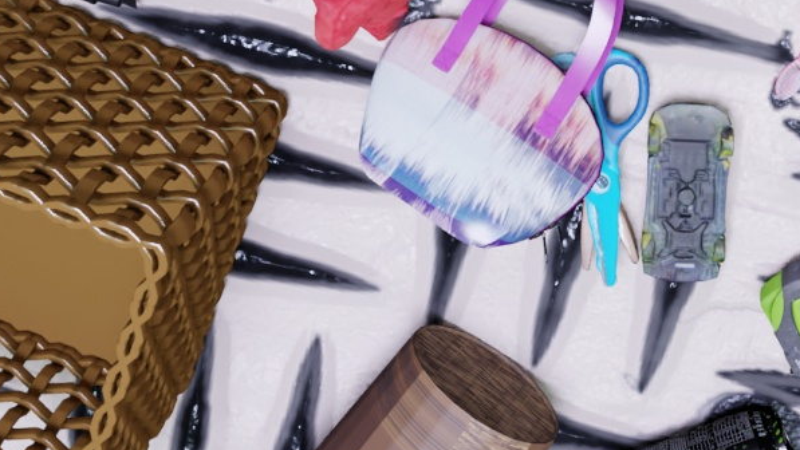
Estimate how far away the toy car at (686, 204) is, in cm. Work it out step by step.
Opposite edges: (692, 102), (680, 283)
Real size across the line of sight ~ 10.2 cm
Size in pixels = sqrt((692 - 680)**2 + (283 - 102)**2) = 181 px
Focal length ~ 1230 px
Distance = focal length * real size / size in pixels = 1230 * 10.2 / 181 = 69.3 cm
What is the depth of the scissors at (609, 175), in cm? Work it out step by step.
Opposite edges: (564, 52), (614, 283)
Real size across the line of sight ~ 13.2 cm
Size in pixels = sqrt((614 - 564)**2 + (283 - 52)**2) = 236 px
Distance = focal length * real size / size in pixels = 1230 * 13.2 / 236 = 68.8 cm
